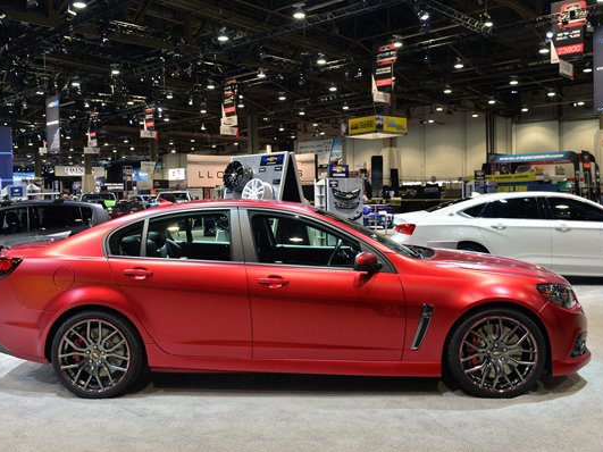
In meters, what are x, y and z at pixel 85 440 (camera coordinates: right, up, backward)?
(-1.28, -1.27, -3.21)

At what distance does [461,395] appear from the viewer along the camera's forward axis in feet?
12.7

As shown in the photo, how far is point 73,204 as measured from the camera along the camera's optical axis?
8248 mm

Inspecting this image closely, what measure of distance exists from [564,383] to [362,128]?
21.1m

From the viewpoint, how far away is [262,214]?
13.0 ft

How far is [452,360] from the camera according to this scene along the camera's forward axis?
3.73m

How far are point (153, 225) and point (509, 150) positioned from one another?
35.3 metres

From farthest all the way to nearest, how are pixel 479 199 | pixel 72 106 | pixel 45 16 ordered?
pixel 72 106, pixel 45 16, pixel 479 199

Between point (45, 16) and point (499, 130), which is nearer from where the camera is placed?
point (45, 16)

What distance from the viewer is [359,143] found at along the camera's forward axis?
41923 mm

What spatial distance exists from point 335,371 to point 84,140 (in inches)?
1795

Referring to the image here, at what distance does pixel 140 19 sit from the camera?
17.3 meters

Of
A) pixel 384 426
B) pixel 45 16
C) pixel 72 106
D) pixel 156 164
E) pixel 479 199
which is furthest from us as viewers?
pixel 156 164

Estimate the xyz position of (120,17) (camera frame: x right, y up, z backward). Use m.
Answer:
(-5.83, 6.73, -17.48)

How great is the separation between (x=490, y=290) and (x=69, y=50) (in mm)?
17645

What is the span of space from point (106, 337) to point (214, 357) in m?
0.77

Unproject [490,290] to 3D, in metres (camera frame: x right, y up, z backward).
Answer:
(1.26, -0.43, -3.71)

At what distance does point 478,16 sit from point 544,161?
7111 mm

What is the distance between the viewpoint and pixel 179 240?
14.0 feet

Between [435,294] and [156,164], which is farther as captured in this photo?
[156,164]

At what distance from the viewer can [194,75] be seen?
2641 centimetres

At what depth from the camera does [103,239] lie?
3.93 meters
